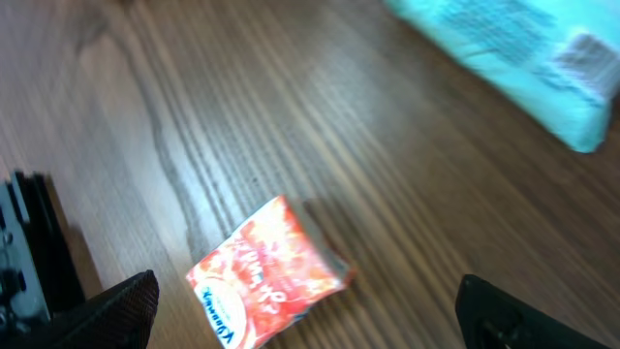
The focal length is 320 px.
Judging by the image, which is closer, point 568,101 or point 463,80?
point 568,101

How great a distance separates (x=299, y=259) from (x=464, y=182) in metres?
0.09

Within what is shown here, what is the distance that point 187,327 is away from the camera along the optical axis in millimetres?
194

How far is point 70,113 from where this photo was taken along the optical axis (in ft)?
0.86

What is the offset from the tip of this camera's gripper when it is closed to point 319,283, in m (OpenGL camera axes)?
(0.006, -0.014, -0.045)

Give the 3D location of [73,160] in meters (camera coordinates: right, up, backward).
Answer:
(-0.190, 0.011, -0.253)

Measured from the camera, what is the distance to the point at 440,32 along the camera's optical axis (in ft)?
0.45

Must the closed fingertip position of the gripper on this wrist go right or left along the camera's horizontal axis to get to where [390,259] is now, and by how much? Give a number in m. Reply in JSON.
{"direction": "right", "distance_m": 0.042}

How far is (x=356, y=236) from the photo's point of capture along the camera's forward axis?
166 mm

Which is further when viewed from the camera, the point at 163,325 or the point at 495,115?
the point at 163,325

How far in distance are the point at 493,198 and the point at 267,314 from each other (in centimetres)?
11.9

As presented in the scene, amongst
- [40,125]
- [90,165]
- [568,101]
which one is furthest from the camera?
[40,125]

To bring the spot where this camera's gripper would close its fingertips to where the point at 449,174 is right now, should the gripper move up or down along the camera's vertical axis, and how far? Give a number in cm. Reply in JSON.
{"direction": "up", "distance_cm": 3.5}

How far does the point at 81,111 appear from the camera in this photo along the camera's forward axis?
0.26 meters

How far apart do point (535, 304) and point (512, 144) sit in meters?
0.07

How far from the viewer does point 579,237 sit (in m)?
0.13

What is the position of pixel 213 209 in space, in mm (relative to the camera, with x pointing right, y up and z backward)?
(-59, -23, -199)

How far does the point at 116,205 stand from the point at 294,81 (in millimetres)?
158

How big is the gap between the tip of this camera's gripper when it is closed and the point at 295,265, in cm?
4.9

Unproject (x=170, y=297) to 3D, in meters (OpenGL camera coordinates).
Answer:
(-0.088, -0.080, -0.201)

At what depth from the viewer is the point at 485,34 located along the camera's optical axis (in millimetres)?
128

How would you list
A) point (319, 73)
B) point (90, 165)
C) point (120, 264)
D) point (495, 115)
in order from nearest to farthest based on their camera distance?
point (495, 115)
point (319, 73)
point (120, 264)
point (90, 165)

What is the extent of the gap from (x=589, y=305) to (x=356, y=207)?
105 mm

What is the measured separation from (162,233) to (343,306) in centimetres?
12.9

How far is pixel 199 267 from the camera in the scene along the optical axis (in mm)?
163

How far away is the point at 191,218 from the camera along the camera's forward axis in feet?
0.67

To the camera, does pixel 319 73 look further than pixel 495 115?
Yes
